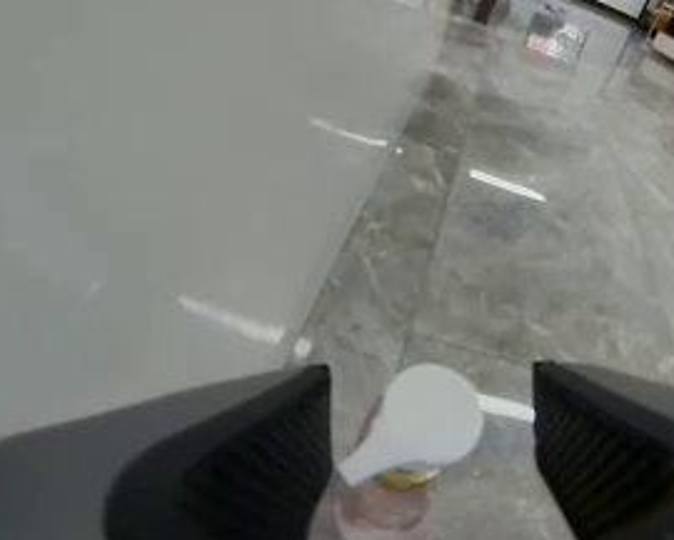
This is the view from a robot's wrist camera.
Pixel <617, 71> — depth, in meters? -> I'd say 1.378m.
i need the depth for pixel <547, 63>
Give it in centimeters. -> Pixel <547, 63> sits about 119.2cm away.
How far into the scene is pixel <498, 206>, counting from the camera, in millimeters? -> Maybe 598mm.
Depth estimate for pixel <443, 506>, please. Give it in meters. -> 0.332m, roughly.
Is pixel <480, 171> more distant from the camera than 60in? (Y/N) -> N.
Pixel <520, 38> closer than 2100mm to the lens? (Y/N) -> Y.
